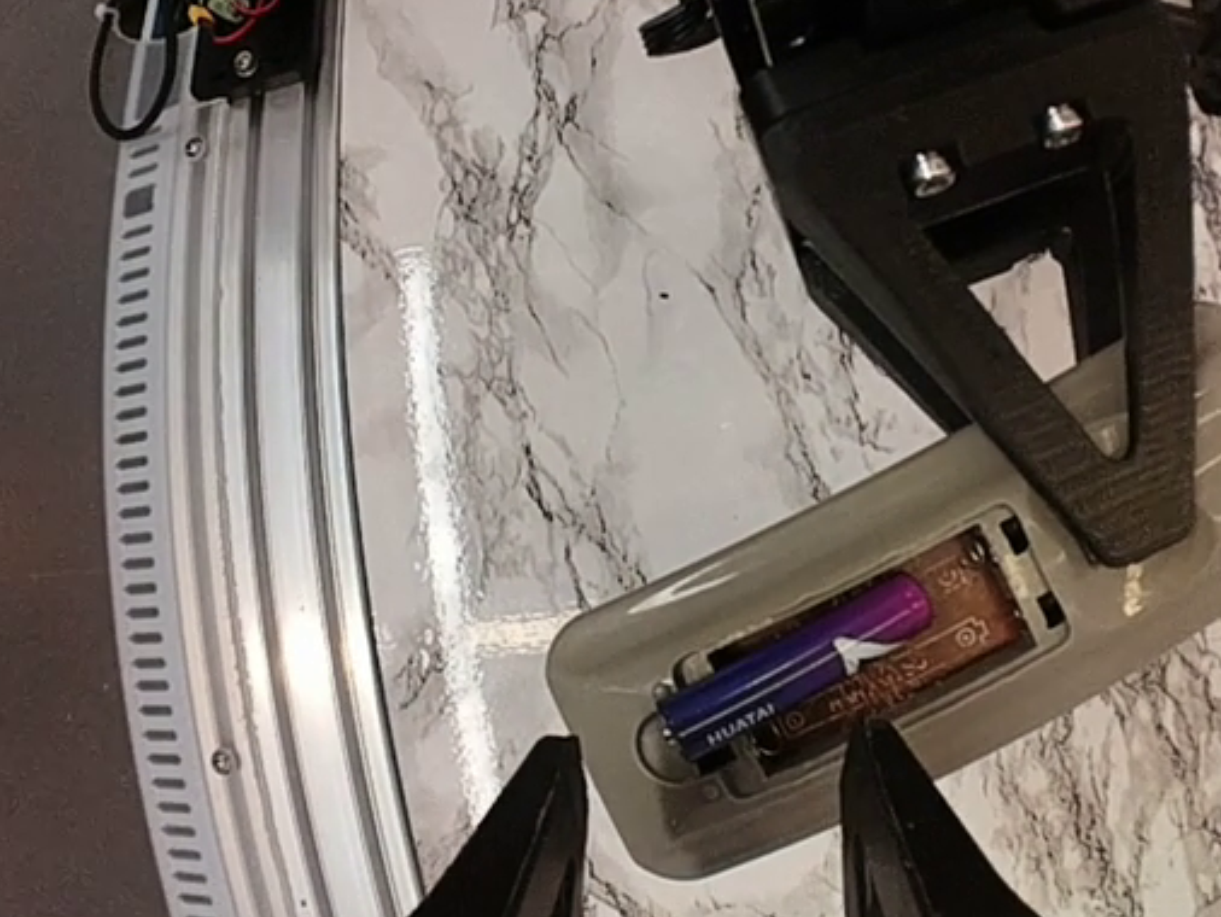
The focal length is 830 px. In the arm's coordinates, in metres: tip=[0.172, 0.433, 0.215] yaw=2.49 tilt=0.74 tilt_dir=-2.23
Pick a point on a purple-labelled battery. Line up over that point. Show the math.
Purple-labelled battery: pixel (705, 715)
Going straight down, the gripper lands at: (711, 738)
Error right in the image ≈ 0.000 m
Error up in the image ≈ 0.004 m
Image right, in the arm's axes = (cos(yaw), sin(yaw)) = (cos(2.49), sin(2.49)) = (-0.795, 0.606)
Image up, in the arm's axes = (-sin(yaw), cos(yaw)) = (-0.606, -0.795)
Move = error right × image right + error up × image up = 0.000 × (-0.795, 0.606) + 0.004 × (-0.606, -0.795) = (-0.002, -0.003) m
Goal = tip + move = (0.172, 0.433) + (-0.002, -0.003) = (0.170, 0.430) m
Length of the move = √((-0.002)² + (-0.003)²) = 0.004 m
Already lined up (within 0.02 m)? 0.004 < 0.02, so yes
